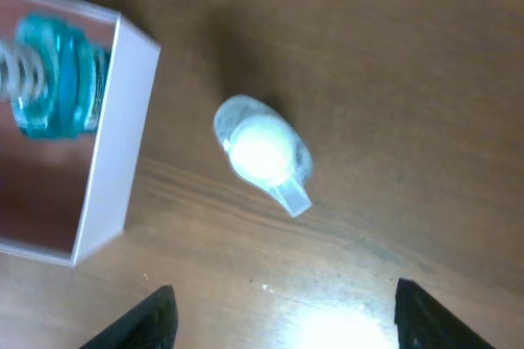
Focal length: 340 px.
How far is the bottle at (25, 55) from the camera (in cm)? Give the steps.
Actual span ≈ 6.4 cm
Edges: (14, 120), (32, 14)
Span in pixels = √((32 − 14)² + (120 − 14)²) = 108 px
Distance = focal length × actual span ÷ span in pixels = 340 × 6.4 ÷ 108 = 20.1 cm
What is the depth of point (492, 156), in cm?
35.0
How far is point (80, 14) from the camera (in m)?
0.255
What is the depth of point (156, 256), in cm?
36.0
